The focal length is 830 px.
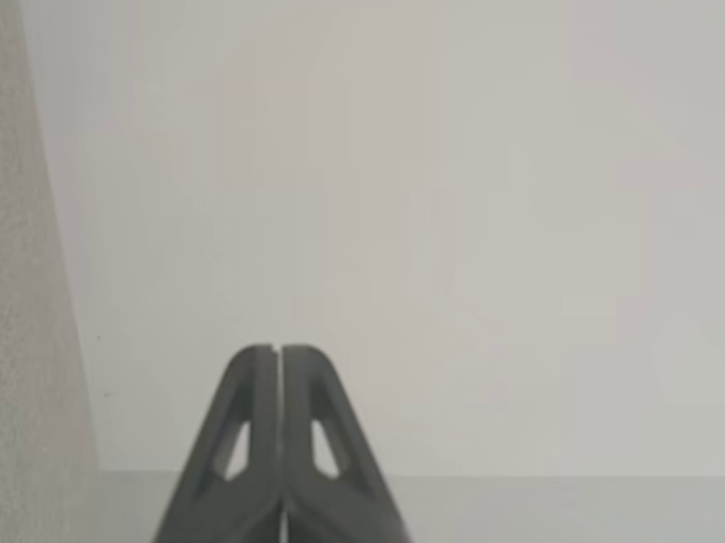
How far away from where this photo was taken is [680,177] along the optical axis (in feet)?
2.043

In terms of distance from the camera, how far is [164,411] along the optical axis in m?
0.827

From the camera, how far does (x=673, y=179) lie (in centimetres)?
62.4

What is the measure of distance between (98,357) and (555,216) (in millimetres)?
440

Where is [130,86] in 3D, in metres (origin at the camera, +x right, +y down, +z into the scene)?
(-0.174, -0.138, 0.604)

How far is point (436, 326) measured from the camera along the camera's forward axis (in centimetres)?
69.5

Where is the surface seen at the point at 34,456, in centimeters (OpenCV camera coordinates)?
(-15.8, 9.0, 39.1)

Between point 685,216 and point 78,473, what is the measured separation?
0.465 metres

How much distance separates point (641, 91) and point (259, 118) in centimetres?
27.2

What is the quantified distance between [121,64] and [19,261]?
271 millimetres

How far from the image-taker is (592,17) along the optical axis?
0.569 m

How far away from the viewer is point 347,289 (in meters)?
0.687

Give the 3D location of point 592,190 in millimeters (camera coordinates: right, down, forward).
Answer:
(170, -60, 630)

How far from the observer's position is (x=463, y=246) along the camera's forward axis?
658mm

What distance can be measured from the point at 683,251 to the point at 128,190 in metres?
0.434

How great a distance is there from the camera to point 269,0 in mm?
572

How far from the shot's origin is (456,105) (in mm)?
606

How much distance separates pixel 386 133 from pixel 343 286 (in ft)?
0.449
